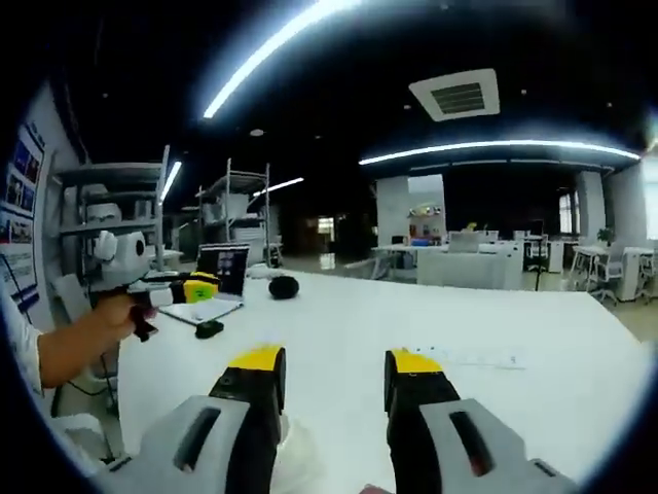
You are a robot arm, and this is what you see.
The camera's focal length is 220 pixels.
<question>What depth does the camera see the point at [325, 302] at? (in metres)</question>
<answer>0.855 metres</answer>
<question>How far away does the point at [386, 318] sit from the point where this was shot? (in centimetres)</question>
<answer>65.3 centimetres</answer>
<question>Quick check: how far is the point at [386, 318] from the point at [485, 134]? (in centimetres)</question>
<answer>348.2 centimetres</answer>
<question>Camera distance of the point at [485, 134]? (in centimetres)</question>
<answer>241.1 centimetres</answer>
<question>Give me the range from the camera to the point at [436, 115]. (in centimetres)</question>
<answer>210.8 centimetres</answer>
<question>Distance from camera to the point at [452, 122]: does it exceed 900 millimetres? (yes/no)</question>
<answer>yes</answer>
